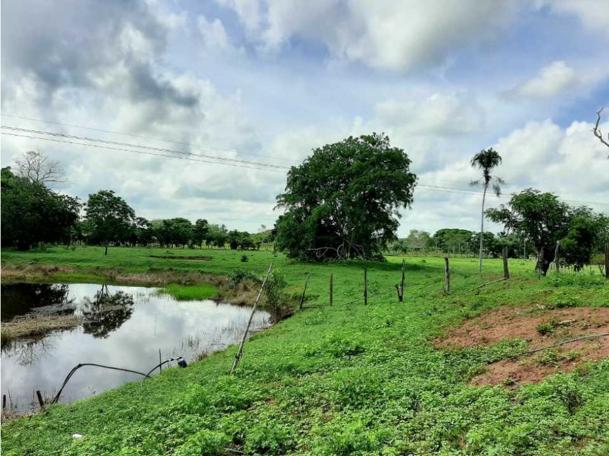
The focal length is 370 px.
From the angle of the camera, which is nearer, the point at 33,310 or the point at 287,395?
the point at 287,395

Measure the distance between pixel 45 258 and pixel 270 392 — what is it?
163ft

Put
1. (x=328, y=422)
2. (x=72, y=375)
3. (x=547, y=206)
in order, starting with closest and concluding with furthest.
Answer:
1. (x=328, y=422)
2. (x=72, y=375)
3. (x=547, y=206)

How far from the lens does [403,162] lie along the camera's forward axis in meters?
47.6

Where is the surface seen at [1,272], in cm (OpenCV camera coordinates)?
(-3323, 488, 4069)

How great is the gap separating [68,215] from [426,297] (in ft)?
193

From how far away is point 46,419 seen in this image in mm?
10180

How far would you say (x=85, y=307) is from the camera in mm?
28656

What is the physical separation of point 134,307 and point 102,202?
36.5 m

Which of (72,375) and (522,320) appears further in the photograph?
(72,375)

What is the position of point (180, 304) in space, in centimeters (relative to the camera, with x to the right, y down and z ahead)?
(-1018, 627, 3050)

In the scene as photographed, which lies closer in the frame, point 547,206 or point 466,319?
point 466,319

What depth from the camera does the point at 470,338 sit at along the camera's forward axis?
1190 centimetres

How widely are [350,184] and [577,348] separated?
127 feet

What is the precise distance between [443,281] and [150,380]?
21168 millimetres

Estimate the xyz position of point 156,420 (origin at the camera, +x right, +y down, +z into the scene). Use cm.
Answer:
(-346, 452, 868)

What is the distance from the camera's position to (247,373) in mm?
11672

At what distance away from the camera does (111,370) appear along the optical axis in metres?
16.3

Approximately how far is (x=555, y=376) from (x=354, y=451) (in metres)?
4.72

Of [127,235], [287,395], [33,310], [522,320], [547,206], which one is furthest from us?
[127,235]

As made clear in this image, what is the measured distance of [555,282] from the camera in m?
17.2

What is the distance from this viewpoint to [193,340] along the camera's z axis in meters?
20.8

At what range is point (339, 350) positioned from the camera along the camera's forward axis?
12547 mm
